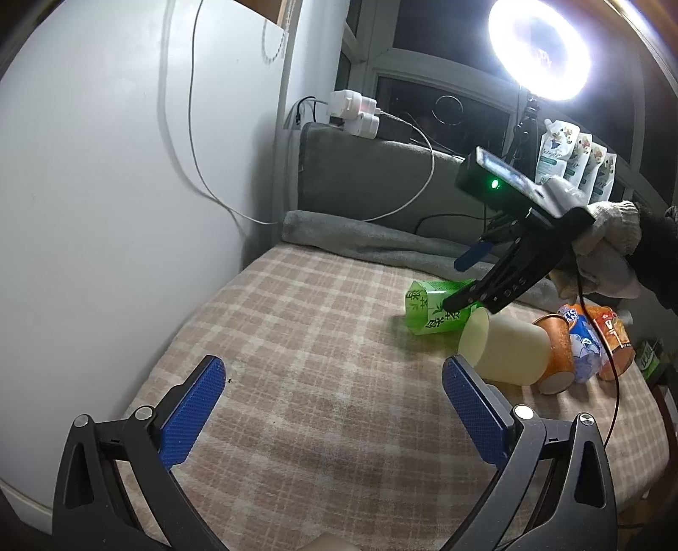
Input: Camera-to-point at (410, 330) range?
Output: 29.8 centimeters.
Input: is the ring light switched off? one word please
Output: no
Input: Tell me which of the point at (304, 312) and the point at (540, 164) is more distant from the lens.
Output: The point at (540, 164).
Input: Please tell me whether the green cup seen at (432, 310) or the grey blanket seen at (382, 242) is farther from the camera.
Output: The grey blanket.
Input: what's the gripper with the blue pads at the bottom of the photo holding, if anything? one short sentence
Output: it isn't holding anything, its jaws are open and empty.
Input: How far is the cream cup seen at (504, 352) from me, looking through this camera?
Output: 20.5 centimeters.
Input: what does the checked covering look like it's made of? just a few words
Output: some kind of woven fabric
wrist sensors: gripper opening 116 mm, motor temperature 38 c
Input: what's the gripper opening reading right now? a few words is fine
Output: 116 mm
